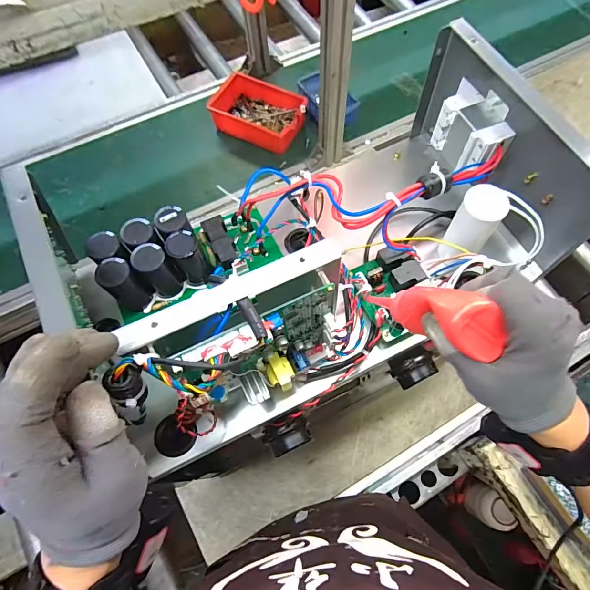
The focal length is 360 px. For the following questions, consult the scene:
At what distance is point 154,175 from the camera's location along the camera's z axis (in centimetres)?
90.9

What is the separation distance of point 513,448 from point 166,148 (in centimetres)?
92.9

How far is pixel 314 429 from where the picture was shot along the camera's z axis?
0.61 m

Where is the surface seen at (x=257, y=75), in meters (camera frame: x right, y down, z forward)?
(-0.087, -0.549, 1.003)

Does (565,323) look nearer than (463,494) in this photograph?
Yes

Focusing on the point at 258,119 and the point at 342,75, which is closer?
the point at 342,75

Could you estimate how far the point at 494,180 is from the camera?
42.6 cm

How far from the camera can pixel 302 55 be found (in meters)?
1.01

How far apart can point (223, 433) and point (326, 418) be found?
0.30 metres

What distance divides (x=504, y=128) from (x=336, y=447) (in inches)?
20.11

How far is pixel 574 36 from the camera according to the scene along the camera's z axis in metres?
1.09

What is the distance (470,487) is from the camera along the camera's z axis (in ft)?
2.74

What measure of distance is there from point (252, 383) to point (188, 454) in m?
0.11

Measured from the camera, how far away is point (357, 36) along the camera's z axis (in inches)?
44.28

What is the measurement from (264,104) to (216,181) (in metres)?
0.22

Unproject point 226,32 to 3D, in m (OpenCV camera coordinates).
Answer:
(-0.254, -1.004, 1.565)

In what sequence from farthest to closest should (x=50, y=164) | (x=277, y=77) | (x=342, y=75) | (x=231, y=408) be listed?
1. (x=277, y=77)
2. (x=50, y=164)
3. (x=342, y=75)
4. (x=231, y=408)

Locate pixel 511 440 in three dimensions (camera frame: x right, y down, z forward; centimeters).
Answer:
(19.0, 12.9, 28.4)

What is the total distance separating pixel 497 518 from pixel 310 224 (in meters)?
0.80

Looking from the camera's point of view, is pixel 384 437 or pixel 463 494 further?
pixel 463 494

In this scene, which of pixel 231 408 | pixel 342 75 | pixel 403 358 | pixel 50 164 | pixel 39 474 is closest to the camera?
pixel 39 474

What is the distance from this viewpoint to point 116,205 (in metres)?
0.84

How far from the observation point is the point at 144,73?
1041 millimetres
